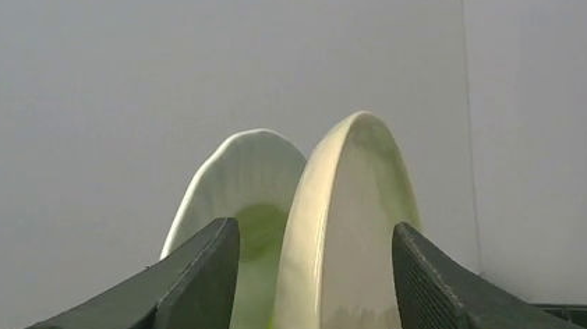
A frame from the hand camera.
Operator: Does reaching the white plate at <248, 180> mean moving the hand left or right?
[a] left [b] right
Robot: a
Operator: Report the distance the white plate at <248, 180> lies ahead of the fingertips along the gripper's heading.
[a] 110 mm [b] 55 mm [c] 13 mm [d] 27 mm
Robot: b
